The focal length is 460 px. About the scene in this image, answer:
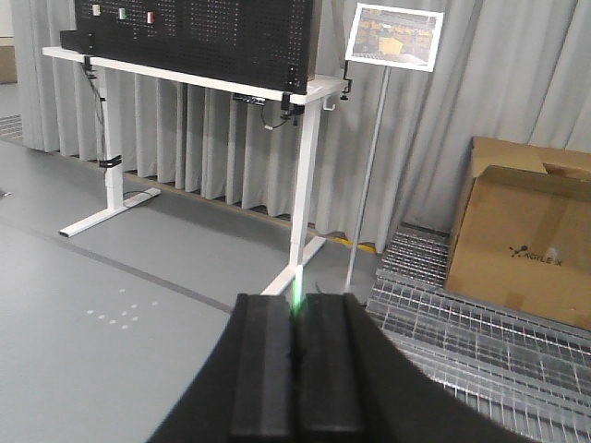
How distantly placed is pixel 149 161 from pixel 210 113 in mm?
605

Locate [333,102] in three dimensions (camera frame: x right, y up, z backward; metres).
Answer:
(0.175, 0.464, -2.020)

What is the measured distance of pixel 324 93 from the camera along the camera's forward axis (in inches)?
63.59

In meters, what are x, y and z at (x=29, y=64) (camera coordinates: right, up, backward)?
(-1.631, 0.885, -2.831)

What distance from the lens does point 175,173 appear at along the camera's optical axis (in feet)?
8.771

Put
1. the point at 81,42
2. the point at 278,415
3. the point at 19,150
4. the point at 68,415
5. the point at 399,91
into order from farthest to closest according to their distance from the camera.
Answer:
the point at 19,150, the point at 399,91, the point at 81,42, the point at 68,415, the point at 278,415

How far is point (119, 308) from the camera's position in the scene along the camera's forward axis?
5.550 feet

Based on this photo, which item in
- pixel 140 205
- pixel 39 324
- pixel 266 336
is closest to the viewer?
pixel 266 336

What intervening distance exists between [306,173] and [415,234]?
624 mm

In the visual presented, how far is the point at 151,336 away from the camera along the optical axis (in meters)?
1.579

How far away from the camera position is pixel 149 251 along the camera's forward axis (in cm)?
206.3

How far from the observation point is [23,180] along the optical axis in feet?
8.584

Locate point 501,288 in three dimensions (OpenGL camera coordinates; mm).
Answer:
(709, -277, -1570)

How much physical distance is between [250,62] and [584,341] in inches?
56.90

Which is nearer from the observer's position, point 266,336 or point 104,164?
point 266,336

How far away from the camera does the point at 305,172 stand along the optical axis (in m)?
1.815

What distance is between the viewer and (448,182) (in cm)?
215.1

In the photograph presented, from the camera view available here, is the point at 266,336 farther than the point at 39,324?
No

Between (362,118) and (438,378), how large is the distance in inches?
46.72

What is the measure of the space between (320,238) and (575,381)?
121.2 centimetres

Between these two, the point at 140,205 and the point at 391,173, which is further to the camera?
the point at 140,205

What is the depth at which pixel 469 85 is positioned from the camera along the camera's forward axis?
6.439ft

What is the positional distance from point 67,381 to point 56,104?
206.9cm
